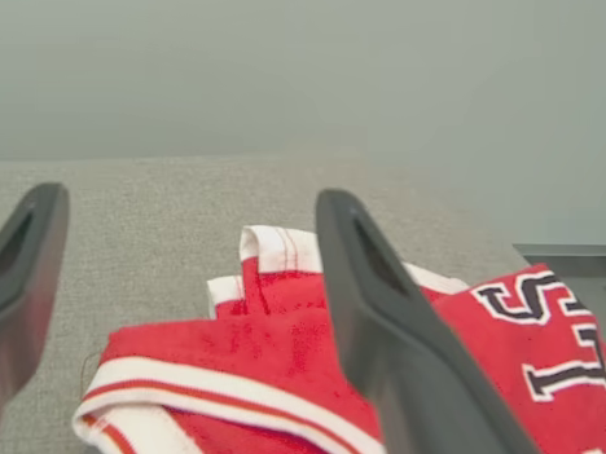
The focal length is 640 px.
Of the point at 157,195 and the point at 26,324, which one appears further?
the point at 157,195

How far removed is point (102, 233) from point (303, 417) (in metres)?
0.173

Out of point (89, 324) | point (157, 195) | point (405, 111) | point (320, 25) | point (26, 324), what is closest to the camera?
point (26, 324)

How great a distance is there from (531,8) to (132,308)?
57.4 cm

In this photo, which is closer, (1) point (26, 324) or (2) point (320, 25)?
(1) point (26, 324)

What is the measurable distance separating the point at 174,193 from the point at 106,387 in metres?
0.192

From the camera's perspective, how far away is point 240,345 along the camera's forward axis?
0.219 m

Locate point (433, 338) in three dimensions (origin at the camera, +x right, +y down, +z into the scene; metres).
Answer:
(0.016, 0.013, 0.083)

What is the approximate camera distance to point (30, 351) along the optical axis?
0.267 ft

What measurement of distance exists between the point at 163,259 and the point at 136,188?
72 mm

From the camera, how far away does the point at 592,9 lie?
2.316 ft

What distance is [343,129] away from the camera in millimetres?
725

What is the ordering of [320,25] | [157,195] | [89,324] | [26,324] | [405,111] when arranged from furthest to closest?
1. [405,111]
2. [320,25]
3. [157,195]
4. [89,324]
5. [26,324]

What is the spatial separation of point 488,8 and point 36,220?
2.193ft

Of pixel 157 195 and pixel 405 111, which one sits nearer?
pixel 157 195

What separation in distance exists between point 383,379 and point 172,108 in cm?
61.2

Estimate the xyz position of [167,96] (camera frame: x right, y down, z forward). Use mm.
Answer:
(-142, -138, 650)

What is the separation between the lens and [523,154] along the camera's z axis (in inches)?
31.74

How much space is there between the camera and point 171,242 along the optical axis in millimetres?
332

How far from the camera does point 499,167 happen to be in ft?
2.650

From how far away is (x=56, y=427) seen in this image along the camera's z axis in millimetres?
231

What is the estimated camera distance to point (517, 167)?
81.4cm

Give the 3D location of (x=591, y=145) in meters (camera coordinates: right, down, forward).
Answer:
(0.343, -0.101, 0.822)
